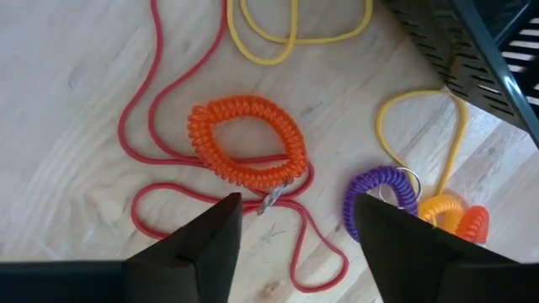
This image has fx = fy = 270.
How much jaw opening does the orange coil located at column 234, row 106 require?
=> About 5 centimeters across.
Estimate the true distance between the orange coil located at column 234, row 106 and the purple coil located at column 384, row 175.
=> About 9 centimeters apart.
Say the depth of the orange coil located at column 234, row 106.
=> 12 centimeters from the camera.
Compare the purple coil located at column 384, row 175 with the black basket: which one is closer to the camera?
=> That would be the black basket.
